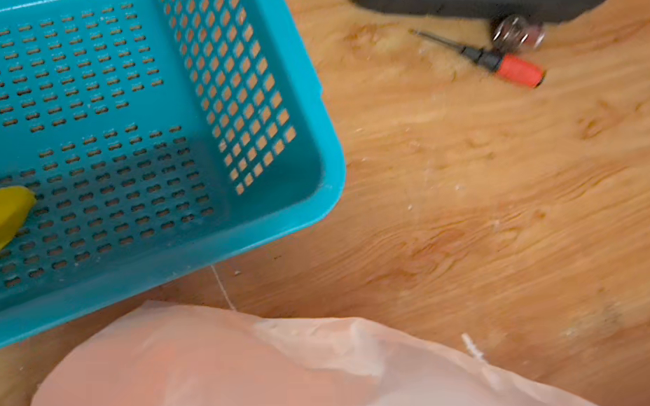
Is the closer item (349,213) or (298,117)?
(298,117)

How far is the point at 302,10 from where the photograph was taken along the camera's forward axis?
0.42 m

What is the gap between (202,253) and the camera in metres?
0.22

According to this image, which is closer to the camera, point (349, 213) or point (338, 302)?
point (338, 302)

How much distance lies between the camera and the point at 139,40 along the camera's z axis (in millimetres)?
354

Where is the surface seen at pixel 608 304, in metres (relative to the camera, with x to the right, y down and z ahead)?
(0.234, 0.085, 0.450)

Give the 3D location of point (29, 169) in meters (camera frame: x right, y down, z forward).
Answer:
(-0.198, -0.022, 0.290)

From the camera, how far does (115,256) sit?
0.29m

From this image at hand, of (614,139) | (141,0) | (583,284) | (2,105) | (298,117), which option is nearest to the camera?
(298,117)

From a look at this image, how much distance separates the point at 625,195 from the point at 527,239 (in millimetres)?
122

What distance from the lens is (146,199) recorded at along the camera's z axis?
1.035ft

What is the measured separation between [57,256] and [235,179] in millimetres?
129

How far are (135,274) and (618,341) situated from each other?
414 mm

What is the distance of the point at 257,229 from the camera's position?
23.2 cm

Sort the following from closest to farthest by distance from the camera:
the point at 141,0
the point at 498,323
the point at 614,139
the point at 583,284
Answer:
the point at 141,0 → the point at 498,323 → the point at 583,284 → the point at 614,139

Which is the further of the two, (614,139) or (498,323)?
(614,139)

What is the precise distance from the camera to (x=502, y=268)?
420mm

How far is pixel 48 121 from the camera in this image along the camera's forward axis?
30.5 cm

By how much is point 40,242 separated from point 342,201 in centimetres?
22.2

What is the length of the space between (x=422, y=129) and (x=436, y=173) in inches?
1.45

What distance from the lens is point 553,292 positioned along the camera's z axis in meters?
0.43

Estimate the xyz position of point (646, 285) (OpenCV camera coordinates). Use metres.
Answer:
(0.274, 0.073, 0.474)

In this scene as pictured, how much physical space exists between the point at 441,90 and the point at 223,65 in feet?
0.71
